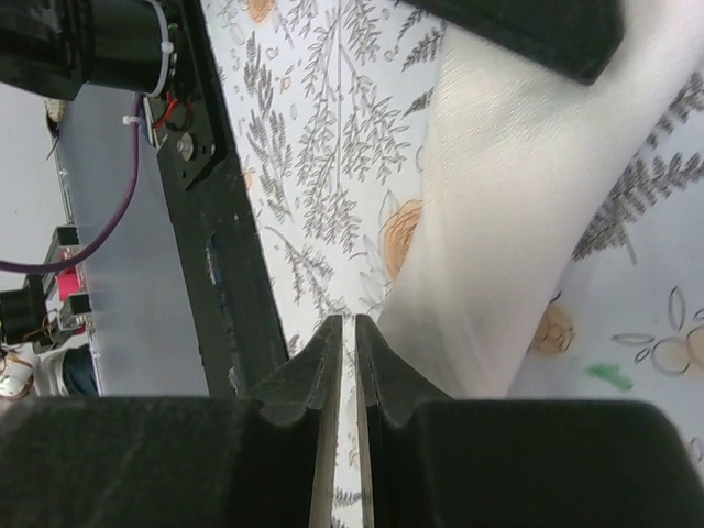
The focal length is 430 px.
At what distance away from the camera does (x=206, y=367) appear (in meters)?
0.349

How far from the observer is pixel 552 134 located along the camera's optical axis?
111 millimetres

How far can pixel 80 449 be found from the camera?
0.032 metres

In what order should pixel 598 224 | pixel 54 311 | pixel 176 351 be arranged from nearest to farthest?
pixel 598 224 < pixel 176 351 < pixel 54 311

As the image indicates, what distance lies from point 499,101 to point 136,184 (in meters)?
0.405

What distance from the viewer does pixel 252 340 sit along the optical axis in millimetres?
287

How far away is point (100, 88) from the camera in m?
0.488

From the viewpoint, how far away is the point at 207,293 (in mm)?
332

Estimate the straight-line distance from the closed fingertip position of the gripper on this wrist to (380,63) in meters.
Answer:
0.111

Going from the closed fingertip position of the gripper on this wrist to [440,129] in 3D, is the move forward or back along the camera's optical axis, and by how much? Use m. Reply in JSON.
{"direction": "back", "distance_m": 0.023}

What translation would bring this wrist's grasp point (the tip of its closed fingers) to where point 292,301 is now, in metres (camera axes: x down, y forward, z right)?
(0.000, 0.098, -0.033)

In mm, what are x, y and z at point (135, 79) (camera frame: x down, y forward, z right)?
(-132, 299, -152)

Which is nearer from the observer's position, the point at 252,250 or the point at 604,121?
the point at 604,121

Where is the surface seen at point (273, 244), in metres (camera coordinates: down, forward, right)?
(-0.014, 0.256, -0.047)

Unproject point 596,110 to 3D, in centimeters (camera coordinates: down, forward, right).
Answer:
(-3.9, 10.6, 6.0)

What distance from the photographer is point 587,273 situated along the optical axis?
13.0 cm

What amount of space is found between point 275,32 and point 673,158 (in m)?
0.199

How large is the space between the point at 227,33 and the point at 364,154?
0.149 m

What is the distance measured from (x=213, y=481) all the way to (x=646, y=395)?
0.424 ft

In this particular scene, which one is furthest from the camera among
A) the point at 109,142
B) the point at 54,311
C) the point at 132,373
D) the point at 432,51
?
the point at 54,311

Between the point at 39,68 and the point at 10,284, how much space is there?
76.16 inches

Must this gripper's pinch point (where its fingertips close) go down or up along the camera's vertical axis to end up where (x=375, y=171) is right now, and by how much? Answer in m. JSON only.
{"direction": "up", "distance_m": 0.062}

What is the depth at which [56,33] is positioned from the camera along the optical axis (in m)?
0.250

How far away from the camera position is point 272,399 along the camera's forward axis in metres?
0.077

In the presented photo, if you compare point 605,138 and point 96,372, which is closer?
point 605,138

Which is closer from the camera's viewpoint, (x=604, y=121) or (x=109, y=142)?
(x=604, y=121)

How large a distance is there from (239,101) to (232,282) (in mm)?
118
